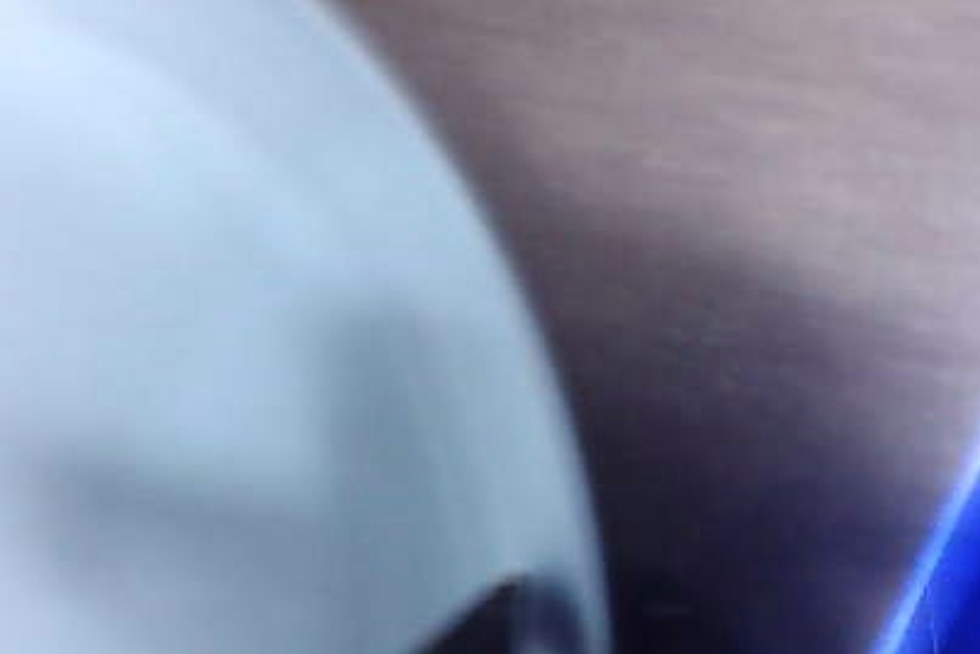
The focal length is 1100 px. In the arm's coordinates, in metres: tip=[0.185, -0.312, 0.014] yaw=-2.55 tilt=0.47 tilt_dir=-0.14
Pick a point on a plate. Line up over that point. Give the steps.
Plate: at (100, 341)
Going straight down, the gripper lands at: (581, 611)
Offset right in the image ≈ -0.065 m
Offset up in the image ≈ 0.033 m
Image right, in the arm's axes = (cos(yaw), sin(yaw)) = (cos(-2.55), sin(-2.55)) = (-0.830, -0.558)
Image up, in the arm's axes = (-sin(yaw), cos(yaw)) = (0.558, -0.830)
Move = offset right × image right + offset up × image up = -0.065 × (-0.830, -0.558) + 0.033 × (0.558, -0.830) = (0.072, 0.009) m
New position = tip + move = (0.185, -0.312) + (0.072, 0.009) = (0.257, -0.303) m
Distance to move = √(0.072² + 0.009²) = 0.073 m
Lined up already (within 0.02 m)? 0.073 ≥ 0.02, so no
